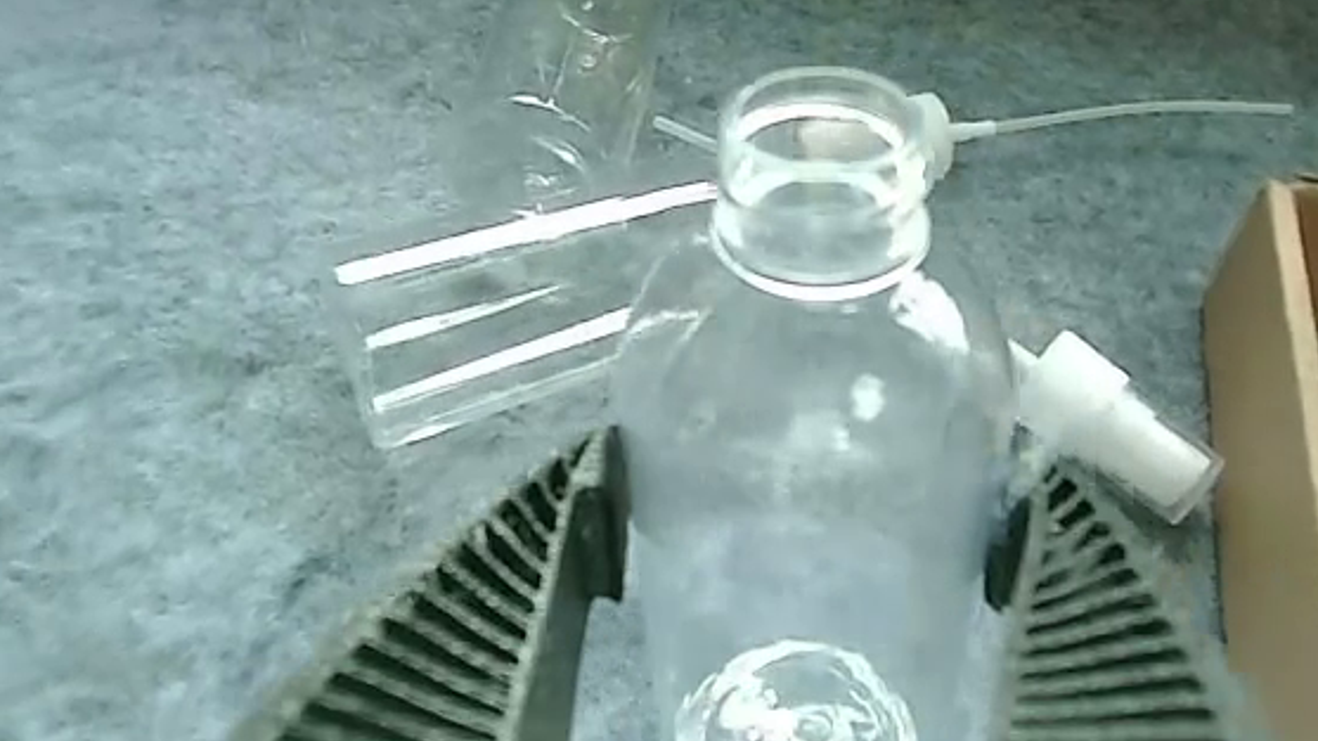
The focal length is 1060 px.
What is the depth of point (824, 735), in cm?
12.3
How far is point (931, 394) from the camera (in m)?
0.107
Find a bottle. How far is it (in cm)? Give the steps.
Pixel: (815, 398)
Edges: (625, 446), (1009, 446)
Size in the image = 1009 - 625 = 384 px
Actual size ≈ 4.1 cm
Distance = focal length · actual size / size in the image = 1060 · 4.1 / 384 = 11.3 cm
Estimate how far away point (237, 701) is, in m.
0.184
